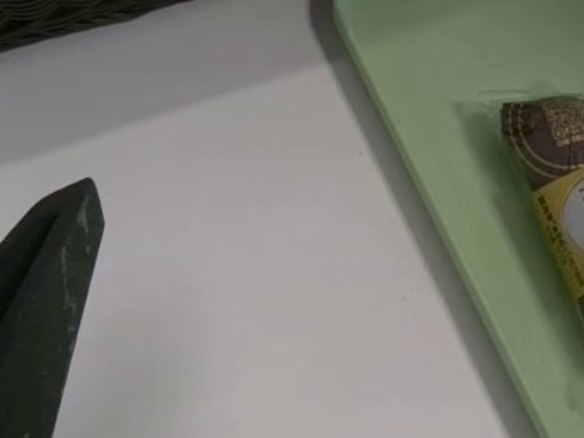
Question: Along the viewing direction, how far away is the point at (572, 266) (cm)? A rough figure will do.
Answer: 28

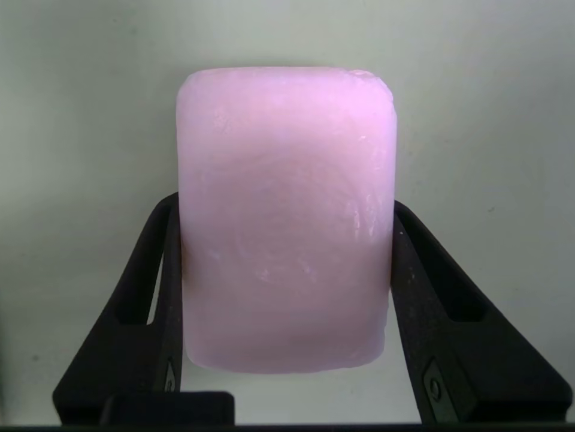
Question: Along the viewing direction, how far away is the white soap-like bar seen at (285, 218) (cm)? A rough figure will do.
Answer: 11

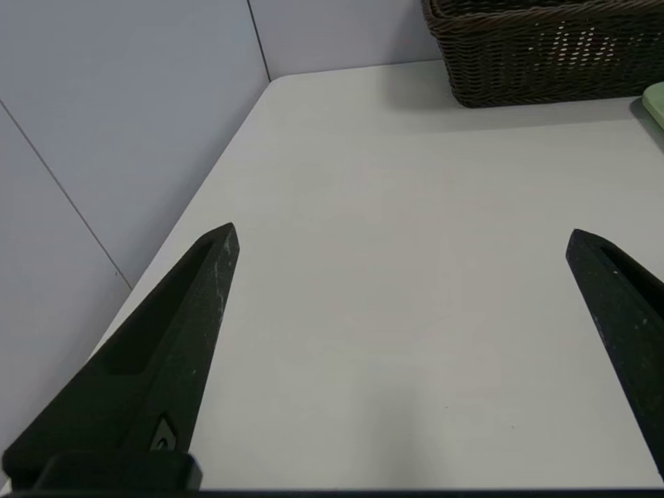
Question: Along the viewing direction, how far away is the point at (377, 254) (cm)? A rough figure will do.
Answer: 32

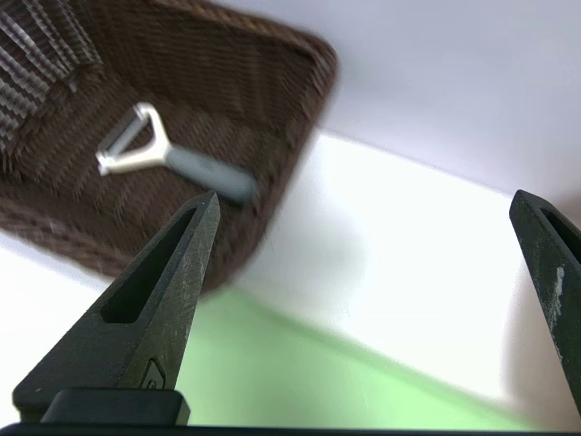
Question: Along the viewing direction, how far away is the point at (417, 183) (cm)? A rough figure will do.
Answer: 34

